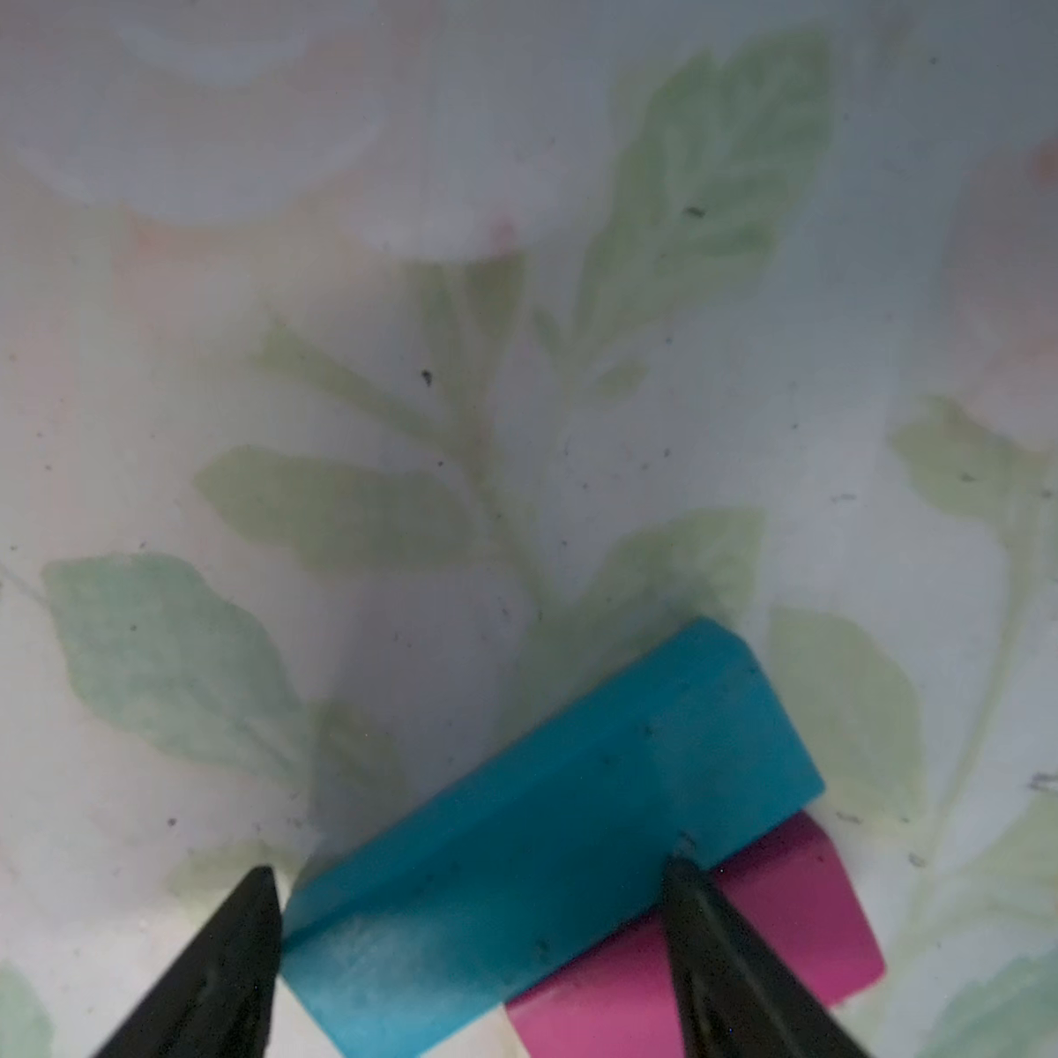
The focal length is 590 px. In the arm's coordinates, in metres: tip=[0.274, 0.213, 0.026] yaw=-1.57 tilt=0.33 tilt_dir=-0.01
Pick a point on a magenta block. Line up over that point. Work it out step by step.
Magenta block: pixel (603, 1008)
Spot straight below the gripper: (455, 882)
Gap right in the image ≈ 0.025 m
Gap up in the image ≈ -0.021 m
Image right, in the arm's axes = (cos(yaw), sin(yaw)) = (cos(-1.57), sin(-1.57)) = (0.001, -1.000)
Image up, in the arm's axes = (-sin(yaw), cos(yaw)) = (1.000, 0.001)
Move = gap right · image right + gap up · image up = 0.025 · (0.001, -1.000) + (-0.021) · (1.000, 0.001) = (-0.021, -0.025) m
New position = tip + move = (0.274, 0.213) + (-0.021, -0.025) = (0.253, 0.188) m
Distance to move = √((-0.021)² + (-0.025)²) = 0.033 m
Lined up already (within 0.02 m)? 0.033 ≥ 0.02, so no
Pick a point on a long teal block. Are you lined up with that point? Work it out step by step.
Long teal block: pixel (491, 887)
Spot straight below the gripper: (455, 882)
Gap right in the image ≈ 0.006 m
Gap up in the image ≈ -0.001 m
Image right, in the arm's axes = (cos(yaw), sin(yaw)) = (cos(-1.57), sin(-1.57)) = (0.001, -1.000)
Image up, in the arm's axes = (-sin(yaw), cos(yaw)) = (1.000, 0.001)
Move = gap right · image right + gap up · image up = 0.006 · (0.001, -1.000) + (-0.001) · (1.000, 0.001) = (-0.001, -0.006) m
New position = tip + move = (0.274, 0.213) + (-0.001, -0.006) = (0.273, 0.207) m
Distance to move = √((-0.001)² + (-0.006)²) = 0.006 m
Lined up (within 0.02 m)? 0.006 < 0.02, so yes
